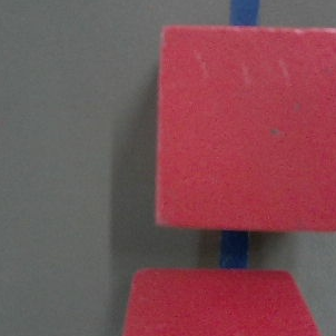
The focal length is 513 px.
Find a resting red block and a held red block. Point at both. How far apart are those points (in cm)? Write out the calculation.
Resting red block: pixel (260, 130), depth ≈ 12.9 cm
Held red block: pixel (227, 325), depth ≈ 13.1 cm
Offset in the image plane ≈ 5.0 cm
Depth offset = 13.1 - 12.9 = 0.2 cm
Straight-line distance = sqrt(offset in the image plane^2 + depth offset^2) = sqrt(5.0^2 + 0.2^2) = 5.0 cm
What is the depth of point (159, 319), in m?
0.133
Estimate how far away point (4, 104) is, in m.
0.181
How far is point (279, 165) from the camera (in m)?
0.130
